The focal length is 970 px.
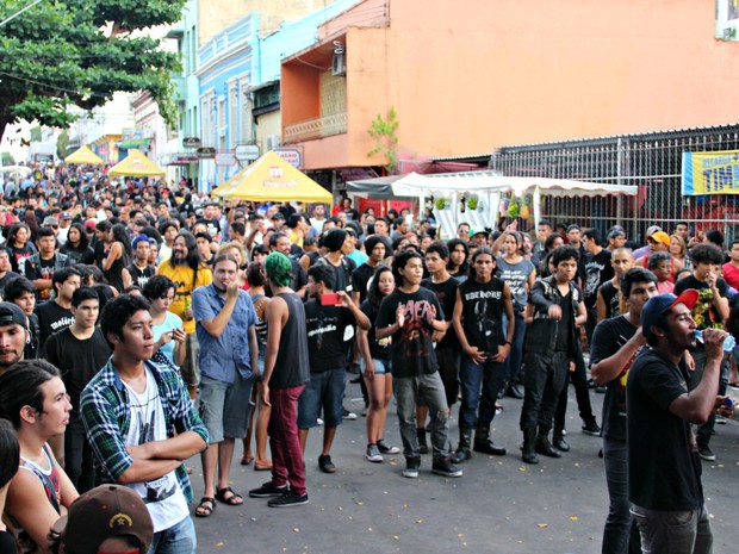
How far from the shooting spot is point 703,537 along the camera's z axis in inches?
175

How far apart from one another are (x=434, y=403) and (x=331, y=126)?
19976 mm

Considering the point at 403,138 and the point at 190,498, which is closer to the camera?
the point at 190,498

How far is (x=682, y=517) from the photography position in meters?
4.27

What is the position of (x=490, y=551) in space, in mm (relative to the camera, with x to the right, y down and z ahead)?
(767, 1738, 6172)

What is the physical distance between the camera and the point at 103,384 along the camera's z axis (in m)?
3.95

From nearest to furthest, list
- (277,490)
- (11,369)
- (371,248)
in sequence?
(11,369) → (277,490) → (371,248)

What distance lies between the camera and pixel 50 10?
72.6ft

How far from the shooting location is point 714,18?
90.2ft

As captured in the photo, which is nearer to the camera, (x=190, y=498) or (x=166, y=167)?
(x=190, y=498)

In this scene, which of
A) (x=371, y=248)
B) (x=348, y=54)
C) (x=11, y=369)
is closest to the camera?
(x=11, y=369)

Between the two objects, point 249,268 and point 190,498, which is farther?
point 249,268

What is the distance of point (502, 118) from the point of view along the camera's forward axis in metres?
26.3

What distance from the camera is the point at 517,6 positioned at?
2617 cm

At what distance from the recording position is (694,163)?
14.5m

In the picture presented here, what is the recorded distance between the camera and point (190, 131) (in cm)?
5103

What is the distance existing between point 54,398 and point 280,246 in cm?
705

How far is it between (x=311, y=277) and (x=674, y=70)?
22.6 meters

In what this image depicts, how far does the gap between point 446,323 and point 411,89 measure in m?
18.2

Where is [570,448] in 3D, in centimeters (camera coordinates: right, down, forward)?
(179, 153, 866)

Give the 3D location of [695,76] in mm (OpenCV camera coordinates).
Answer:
(9277, -5699, 27703)

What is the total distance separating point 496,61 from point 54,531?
2444 centimetres

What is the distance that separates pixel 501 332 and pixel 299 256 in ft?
15.1
